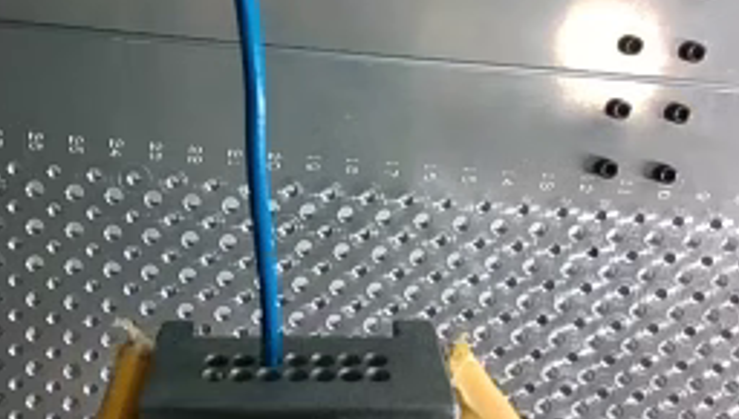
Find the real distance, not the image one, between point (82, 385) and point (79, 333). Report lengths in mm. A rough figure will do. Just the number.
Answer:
31
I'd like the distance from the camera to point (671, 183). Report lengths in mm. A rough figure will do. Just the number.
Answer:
460
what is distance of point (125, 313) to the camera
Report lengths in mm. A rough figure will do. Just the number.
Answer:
451
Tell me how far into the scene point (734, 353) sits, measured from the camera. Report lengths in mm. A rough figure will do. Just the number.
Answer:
494
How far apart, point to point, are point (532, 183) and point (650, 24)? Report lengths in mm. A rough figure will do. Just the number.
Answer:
93
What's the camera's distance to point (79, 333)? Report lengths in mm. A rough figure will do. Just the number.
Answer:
452
